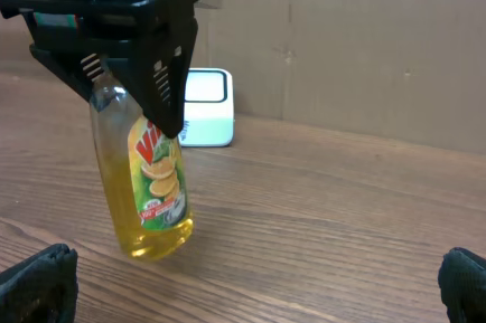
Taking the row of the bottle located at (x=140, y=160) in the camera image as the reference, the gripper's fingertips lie below it.
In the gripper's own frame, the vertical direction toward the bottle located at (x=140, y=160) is down.
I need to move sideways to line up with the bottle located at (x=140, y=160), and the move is 8.5 cm to the left.
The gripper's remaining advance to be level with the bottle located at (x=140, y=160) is 13.7 cm.
